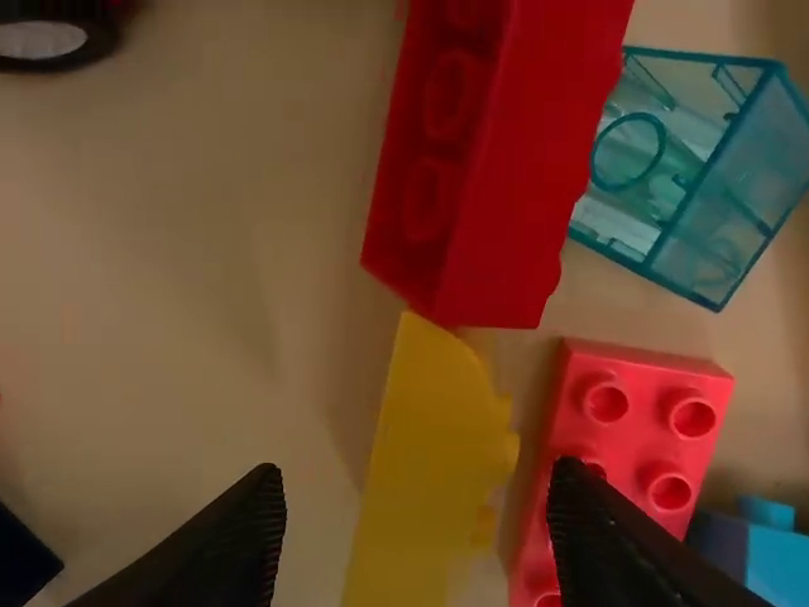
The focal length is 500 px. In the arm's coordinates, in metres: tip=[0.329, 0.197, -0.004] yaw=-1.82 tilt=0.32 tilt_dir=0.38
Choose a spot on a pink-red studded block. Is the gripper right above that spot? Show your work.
Pink-red studded block: at (632, 436)
Where the gripper would land: (417, 487)
Gap right in the image ≈ 0.040 m
Gap up in the image ≈ 0.008 m
Image right, in the arm's axes = (cos(yaw), sin(yaw)) = (cos(-1.82), sin(-1.82)) = (-0.247, -0.969)
Image up, in the arm's axes = (-sin(yaw), cos(yaw)) = (0.969, -0.247)
Move = gap right × image right + gap up × image up = 0.040 × (-0.247, -0.969) + 0.008 × (0.969, -0.247) = (-0.002, -0.041) m
Target = tip + move = (0.329, 0.197) + (-0.002, -0.041) = (0.327, 0.156) m
Length of the move = √((-0.002)² + (-0.041)²) = 0.041 m
Lined up (within 0.02 m)? 0.041 ≥ 0.02, so no
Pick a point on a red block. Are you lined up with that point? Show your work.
Red block: at (511, 191)
Where the gripper would land: (417, 487)
Gap right in the image ≈ 0.016 m
Gap up in the image ≈ 0.055 m
Image right, in the arm's axes = (cos(yaw), sin(yaw)) = (cos(-1.82), sin(-1.82)) = (-0.247, -0.969)
Image up, in the arm's axes = (-sin(yaw), cos(yaw)) = (0.969, -0.247)
Move = gap right × image right + gap up × image up = 0.016 × (-0.247, -0.969) + 0.055 × (0.969, -0.247) = (0.049, -0.029) m
Target = tip + move = (0.329, 0.197) + (0.049, -0.029) = (0.378, 0.168) m
Length of the move = √(0.049² + (-0.029)²) = 0.057 m
Lined up (within 0.02 m)? 0.057 ≥ 0.02, so no
